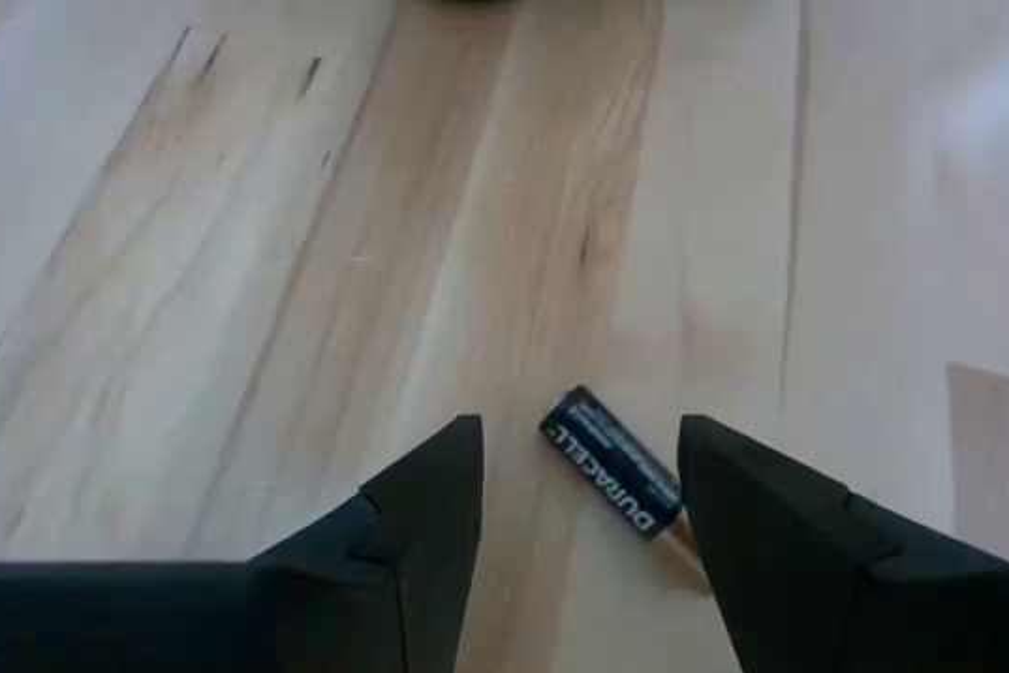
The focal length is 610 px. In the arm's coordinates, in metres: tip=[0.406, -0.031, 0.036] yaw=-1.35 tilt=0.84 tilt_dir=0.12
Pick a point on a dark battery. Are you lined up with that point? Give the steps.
Dark battery: at (585, 431)
Where the gripper would land if lowered vertically: (557, 486)
Offset right in the image ≈ 0.004 m
Offset up in the image ≈ 0.009 m
Image right, in the arm's axes = (cos(yaw), sin(yaw)) = (cos(-1.35), sin(-1.35)) = (0.219, -0.976)
Image up, in the arm's axes = (-sin(yaw), cos(yaw)) = (0.976, 0.219)
Move = offset right * image right + offset up * image up = 0.004 * (0.219, -0.976) + 0.009 * (0.976, 0.219) = (0.010, -0.002) m
New position = tip + move = (0.406, -0.031) + (0.010, -0.002) = (0.416, -0.033) m
Distance to move = sqrt(0.010^2 + (-0.002)^2) = 0.010 m
Lined up (within 0.02 m)? 0.010 < 0.02, so yes
